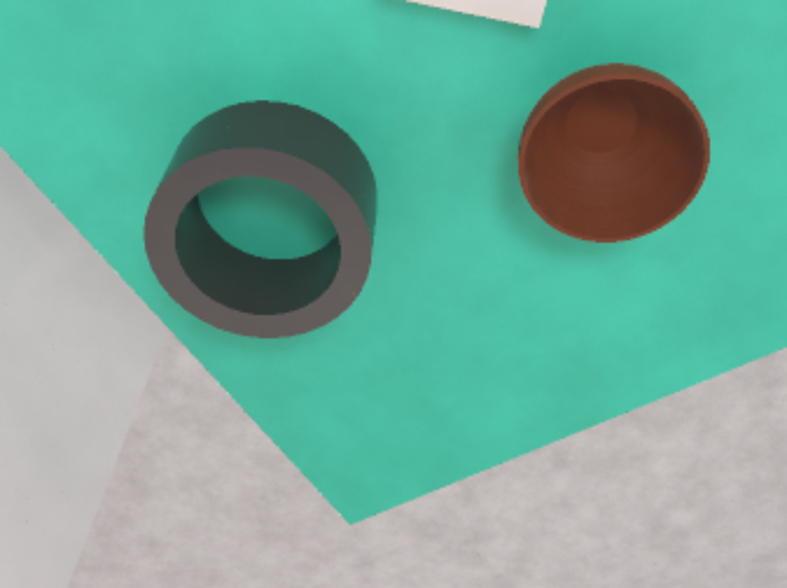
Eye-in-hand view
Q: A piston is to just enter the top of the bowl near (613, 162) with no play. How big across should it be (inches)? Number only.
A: 3
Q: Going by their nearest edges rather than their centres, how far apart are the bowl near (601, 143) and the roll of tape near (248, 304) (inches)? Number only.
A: 3
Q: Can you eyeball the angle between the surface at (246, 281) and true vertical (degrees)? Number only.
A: 0
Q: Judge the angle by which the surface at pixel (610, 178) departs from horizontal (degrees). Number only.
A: 44
